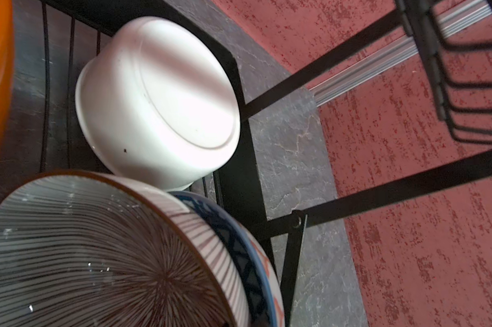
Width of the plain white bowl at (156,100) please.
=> 107 mm
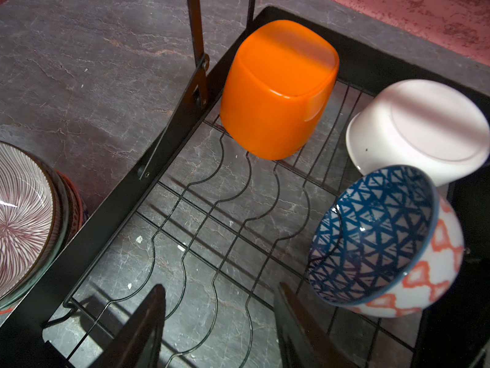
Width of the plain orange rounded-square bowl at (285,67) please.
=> 93 mm
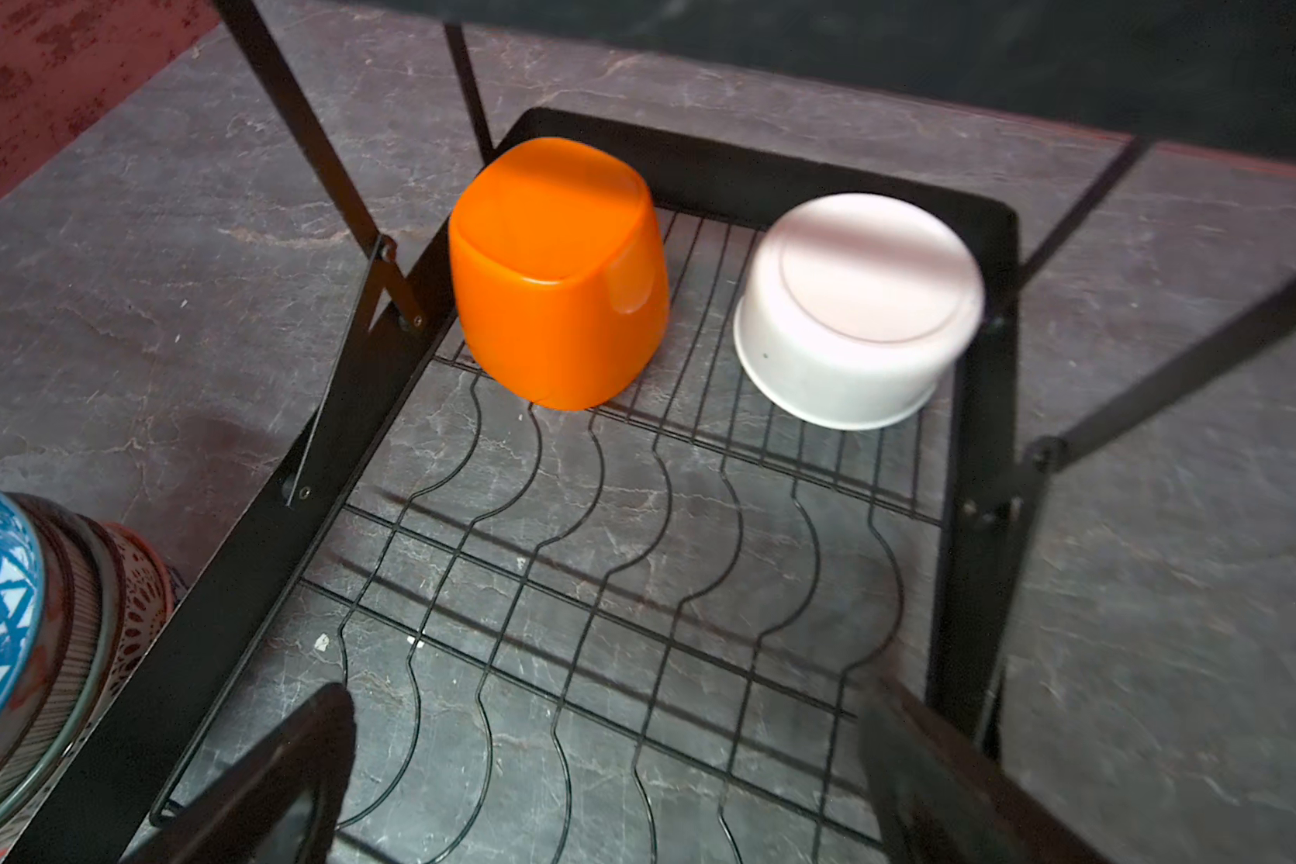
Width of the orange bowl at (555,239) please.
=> 101 mm
